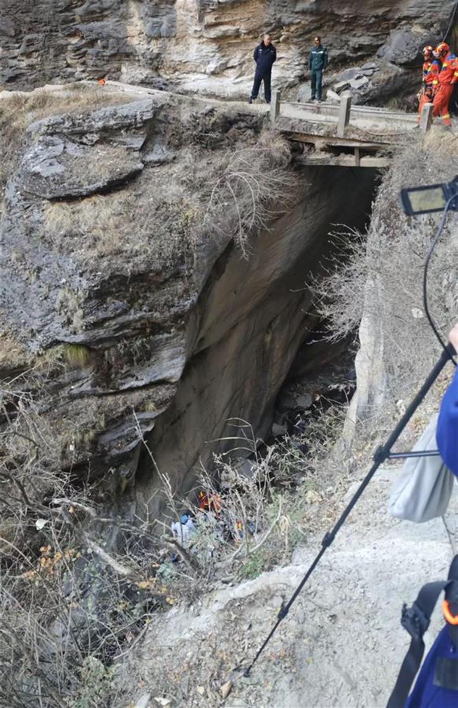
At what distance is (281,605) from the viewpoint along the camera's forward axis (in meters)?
3.76

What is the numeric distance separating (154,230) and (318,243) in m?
4.89

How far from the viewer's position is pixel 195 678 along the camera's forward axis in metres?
3.64

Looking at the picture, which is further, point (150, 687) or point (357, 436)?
point (357, 436)

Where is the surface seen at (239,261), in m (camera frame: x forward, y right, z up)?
(10.09, 0.18, 1.65)

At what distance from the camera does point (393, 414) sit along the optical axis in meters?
6.23

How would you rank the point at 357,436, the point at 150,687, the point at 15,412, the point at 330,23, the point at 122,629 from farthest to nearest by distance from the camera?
the point at 330,23
the point at 15,412
the point at 357,436
the point at 122,629
the point at 150,687

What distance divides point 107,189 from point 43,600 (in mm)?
6100

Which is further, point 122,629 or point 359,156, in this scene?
point 359,156

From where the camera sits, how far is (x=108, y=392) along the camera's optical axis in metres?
9.04

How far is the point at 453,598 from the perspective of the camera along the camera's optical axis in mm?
1922

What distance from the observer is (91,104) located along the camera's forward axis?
1003 cm

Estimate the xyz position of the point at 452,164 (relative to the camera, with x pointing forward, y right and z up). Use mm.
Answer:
(7867, 3098, 2617)

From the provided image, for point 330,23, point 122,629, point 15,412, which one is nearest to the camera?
point 122,629

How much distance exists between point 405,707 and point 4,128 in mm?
10736

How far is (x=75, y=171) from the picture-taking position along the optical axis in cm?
912

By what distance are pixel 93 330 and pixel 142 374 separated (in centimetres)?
107

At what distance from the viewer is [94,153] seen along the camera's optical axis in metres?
9.38

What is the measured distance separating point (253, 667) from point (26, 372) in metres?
6.16

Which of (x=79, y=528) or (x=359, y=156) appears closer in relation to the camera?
(x=79, y=528)

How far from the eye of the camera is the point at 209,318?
10.1 meters

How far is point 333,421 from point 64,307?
4.98 m

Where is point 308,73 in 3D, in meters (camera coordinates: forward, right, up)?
(11.37, 1.60, 5.61)
